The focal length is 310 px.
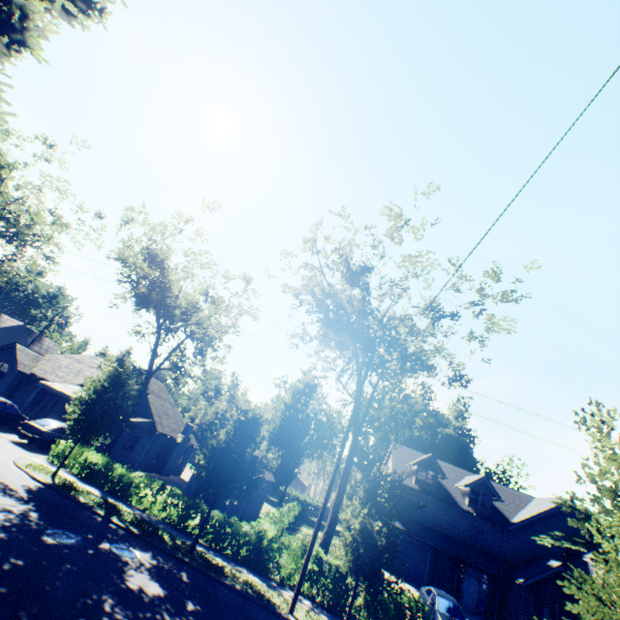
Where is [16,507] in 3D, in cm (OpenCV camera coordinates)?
(-1030, 693, 1090)

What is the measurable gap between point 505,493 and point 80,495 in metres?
37.4

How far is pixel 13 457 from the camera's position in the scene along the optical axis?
1570cm

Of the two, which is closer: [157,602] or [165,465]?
[157,602]

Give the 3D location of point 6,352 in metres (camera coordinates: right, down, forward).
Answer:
(-30.69, 4.26, 31.33)

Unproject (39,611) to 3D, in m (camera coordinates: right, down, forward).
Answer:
(-5.86, 6.54, 6.71)

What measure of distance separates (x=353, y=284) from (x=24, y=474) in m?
19.5

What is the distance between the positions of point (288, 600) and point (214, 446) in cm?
701

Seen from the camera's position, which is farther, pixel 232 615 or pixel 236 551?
pixel 236 551

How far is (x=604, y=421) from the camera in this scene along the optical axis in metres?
5.41

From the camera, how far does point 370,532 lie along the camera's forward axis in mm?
12680

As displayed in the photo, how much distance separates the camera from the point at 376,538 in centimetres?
1245

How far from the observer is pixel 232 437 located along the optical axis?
15188 millimetres

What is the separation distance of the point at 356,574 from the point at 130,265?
69.0 feet

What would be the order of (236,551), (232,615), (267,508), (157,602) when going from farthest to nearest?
(267,508), (236,551), (232,615), (157,602)

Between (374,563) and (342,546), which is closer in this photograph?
(374,563)

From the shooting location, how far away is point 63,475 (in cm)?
1634

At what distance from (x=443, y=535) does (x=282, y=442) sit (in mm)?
35474

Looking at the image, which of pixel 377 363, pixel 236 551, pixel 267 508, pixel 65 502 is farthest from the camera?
pixel 267 508

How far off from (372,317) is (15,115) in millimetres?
17790

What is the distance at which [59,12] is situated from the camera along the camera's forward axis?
8.46 m

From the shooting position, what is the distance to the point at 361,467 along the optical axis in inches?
2817

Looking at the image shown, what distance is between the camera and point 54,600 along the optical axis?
286 inches
